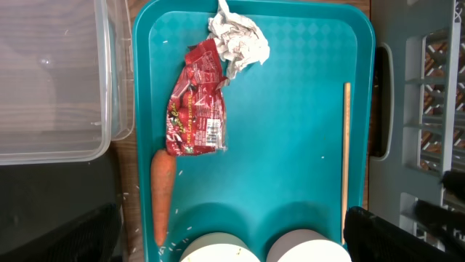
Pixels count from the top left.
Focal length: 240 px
If you slide a sheet of paper down over the printed photo from its top edge, which of the carrot or the snack wrapper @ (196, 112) gets hidden first? the snack wrapper
When the gripper slides sideways to push the snack wrapper, which side of the gripper leads, left or right, from the camera's view? left
Would a sideways shift to the camera's right take the gripper toward or away from the snack wrapper? away from
